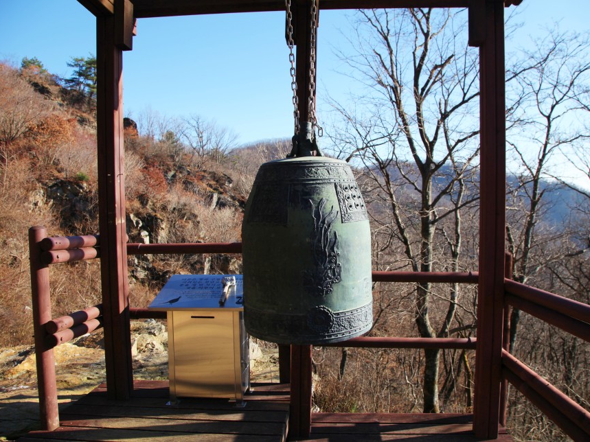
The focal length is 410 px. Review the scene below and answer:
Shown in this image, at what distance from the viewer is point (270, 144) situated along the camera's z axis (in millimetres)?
37276

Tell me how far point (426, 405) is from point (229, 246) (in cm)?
951

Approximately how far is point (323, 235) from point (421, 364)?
12.1 m

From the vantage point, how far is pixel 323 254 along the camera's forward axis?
182 cm

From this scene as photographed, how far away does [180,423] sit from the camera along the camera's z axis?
2.68 m

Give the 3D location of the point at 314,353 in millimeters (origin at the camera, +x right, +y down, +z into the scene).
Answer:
(600, 4118, 12612)

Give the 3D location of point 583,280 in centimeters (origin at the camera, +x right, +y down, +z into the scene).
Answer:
(920, 190, 1272)

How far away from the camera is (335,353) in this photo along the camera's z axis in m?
13.2

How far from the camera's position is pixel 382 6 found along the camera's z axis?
2.77 meters

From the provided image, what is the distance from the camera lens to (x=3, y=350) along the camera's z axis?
5.05 meters

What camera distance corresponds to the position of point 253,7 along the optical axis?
2.85 metres

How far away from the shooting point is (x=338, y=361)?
12689 mm

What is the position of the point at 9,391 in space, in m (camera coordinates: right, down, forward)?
(-2.48, 1.48, 3.62)

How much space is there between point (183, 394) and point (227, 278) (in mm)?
894

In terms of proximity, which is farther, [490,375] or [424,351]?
[424,351]

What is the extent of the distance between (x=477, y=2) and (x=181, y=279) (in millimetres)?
2845

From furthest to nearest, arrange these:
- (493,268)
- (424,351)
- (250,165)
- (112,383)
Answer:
(250,165)
(424,351)
(112,383)
(493,268)

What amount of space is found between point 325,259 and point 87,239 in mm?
1895

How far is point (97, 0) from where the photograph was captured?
275 centimetres

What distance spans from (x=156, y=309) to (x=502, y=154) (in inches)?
99.3

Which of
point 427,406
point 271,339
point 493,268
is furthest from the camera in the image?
point 427,406

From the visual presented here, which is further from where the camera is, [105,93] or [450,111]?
[450,111]
